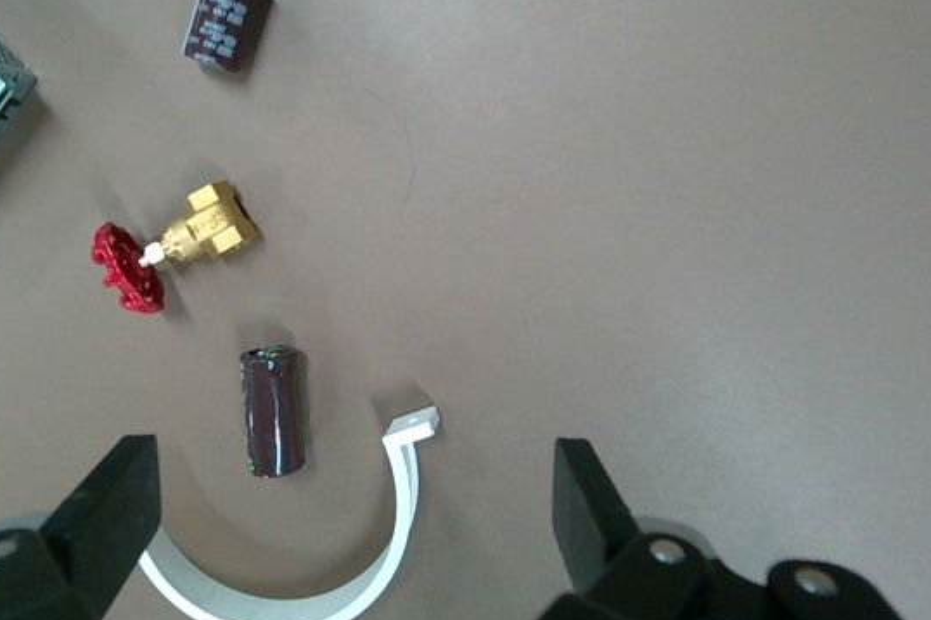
To widen the gap between the red handwheel and the white curved clip by moving only the white curved clip, should it be shoved left or right in the image?
a: left
b: right
-> b
In a mirrored copy of this image, which would be further left, the dark brown capacitor or the red handwheel?
a: the red handwheel
b: the dark brown capacitor
-> b
Which side edge of the image is the dark brown capacitor close to, right or left?
a: left
b: right
-> a
